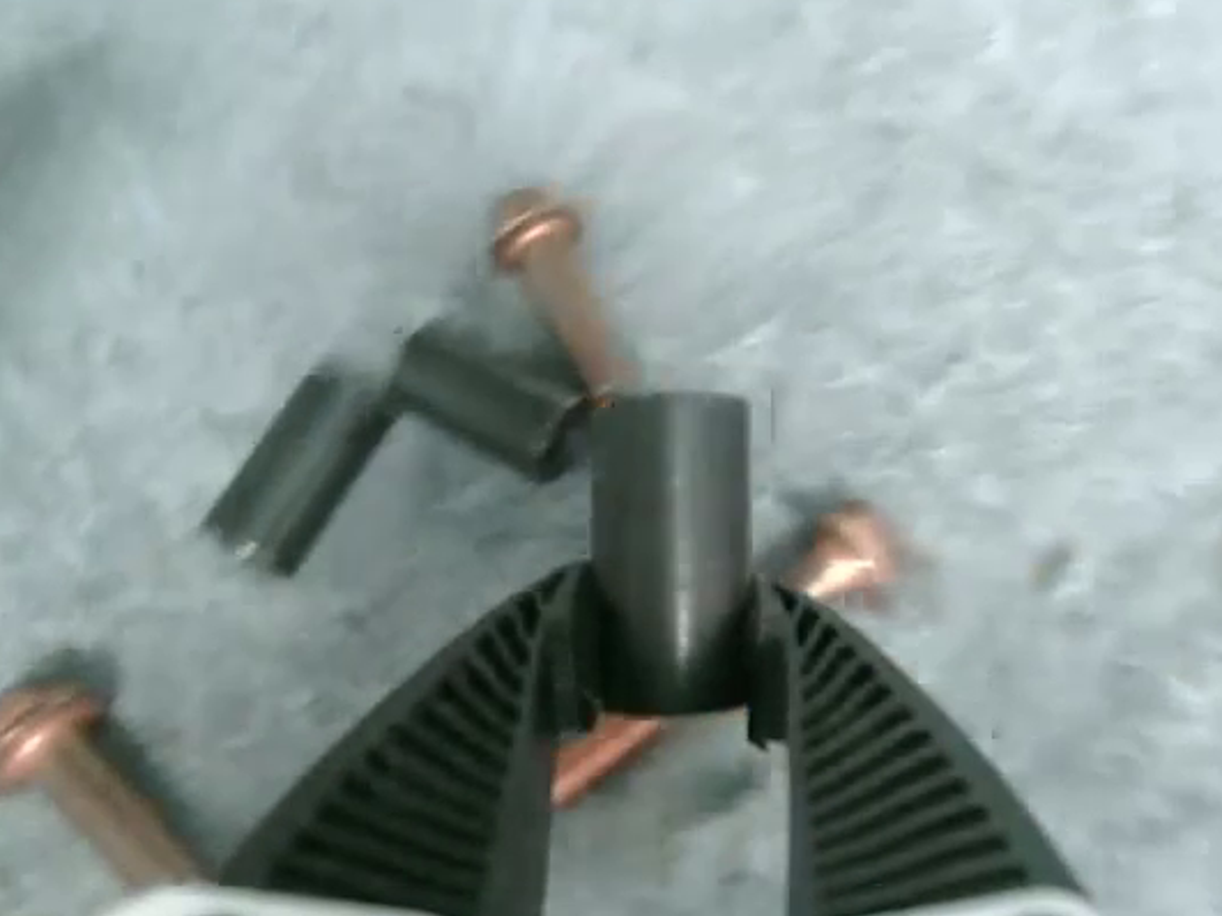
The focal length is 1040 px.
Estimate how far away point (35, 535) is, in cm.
19.0
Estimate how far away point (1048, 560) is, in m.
0.18
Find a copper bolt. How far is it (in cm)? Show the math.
Location: (35, 728)
Edges: (9, 693), (122, 880)
Apparent size = √((122 - 9)² + (880 - 693)²) = 218 px
Real size ≈ 3.5 cm
Depth = focal length × real size / apparent size = 1040 × 3.5 / 218 = 16.7 cm
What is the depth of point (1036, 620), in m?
0.18
